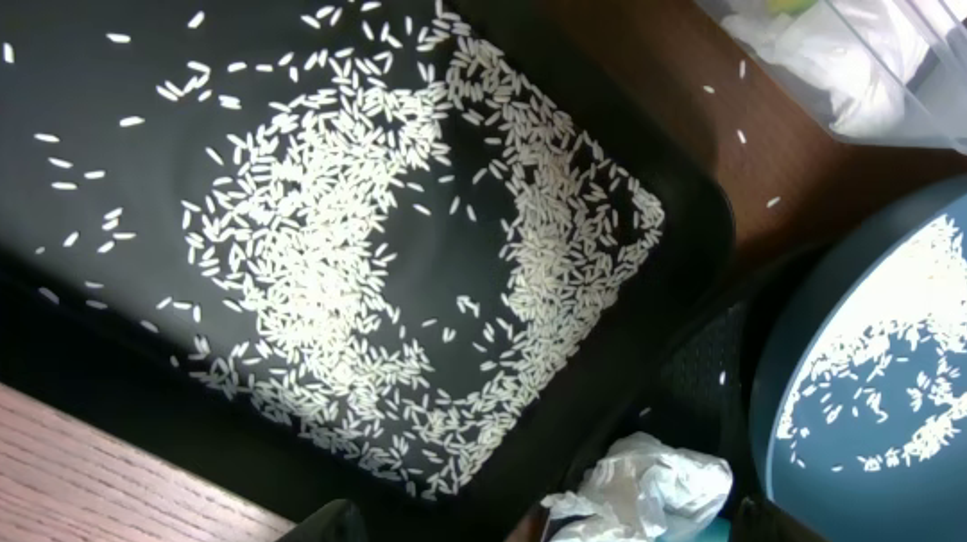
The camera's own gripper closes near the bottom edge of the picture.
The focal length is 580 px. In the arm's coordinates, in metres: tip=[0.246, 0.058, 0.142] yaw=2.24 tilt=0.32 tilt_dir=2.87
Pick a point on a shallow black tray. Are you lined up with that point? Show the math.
Shallow black tray: pixel (74, 356)
Spot straight below the gripper: (452, 313)
Offset right in the picture ≈ -0.128 m
Offset up in the picture ≈ -0.006 m
Picture right, in the arm's axes = (cos(yaw), sin(yaw)) = (cos(2.24), sin(2.24)) = (-0.620, 0.784)
Picture up, in the arm's axes = (-sin(yaw), cos(yaw)) = (-0.784, -0.620)
Move = offset right · picture right + offset up · picture up = -0.128 · (-0.620, 0.784) + (-0.006) · (-0.784, -0.620) = (0.084, -0.097) m
Goal = tip + move = (0.246, 0.058) + (0.084, -0.097) = (0.330, -0.039) m
Distance to move = √(0.084² + (-0.097)²) = 0.128 m
Lined up (within 0.02 m)? 0.128 ≥ 0.02, so no
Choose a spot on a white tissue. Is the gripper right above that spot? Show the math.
White tissue: pixel (650, 494)
Spot straight below the gripper: (452, 313)
Offset right in the picture ≈ 0.076 m
Offset up in the picture ≈ -0.073 m
Picture right, in the arm's axes = (cos(yaw), sin(yaw)) = (cos(2.24), sin(2.24)) = (-0.620, 0.784)
Picture up, in the arm's axes = (-sin(yaw), cos(yaw)) = (-0.784, -0.620)
Move = offset right · picture right + offset up · picture up = 0.076 · (-0.620, 0.784) + (-0.073) · (-0.784, -0.620) = (0.010, 0.105) m
Goal = tip + move = (0.246, 0.058) + (0.010, 0.105) = (0.256, 0.163) m
Distance to move = √(0.010² + 0.105²) = 0.105 m
Lined up (within 0.02 m)? 0.105 ≥ 0.02, so no
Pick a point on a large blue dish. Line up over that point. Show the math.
Large blue dish: pixel (917, 516)
Spot straight below the gripper: (452, 313)
Offset right in the picture ≈ 0.234 m
Offset up in the picture ≈ -0.116 m
Picture right, in the arm's axes = (cos(yaw), sin(yaw)) = (cos(2.24), sin(2.24)) = (-0.620, 0.784)
Picture up, in the arm's axes = (-sin(yaw), cos(yaw)) = (-0.784, -0.620)
Move = offset right · picture right + offset up · picture up = 0.234 · (-0.620, 0.784) + (-0.116) · (-0.784, -0.620) = (-0.054, 0.255) m
Goal = tip + move = (0.246, 0.058) + (-0.054, 0.255) = (0.192, 0.313) m
Distance to move = √((-0.054)² + 0.255²) = 0.261 m
Lined up before moving (within 0.02 m)? 0.261 ≥ 0.02, so no
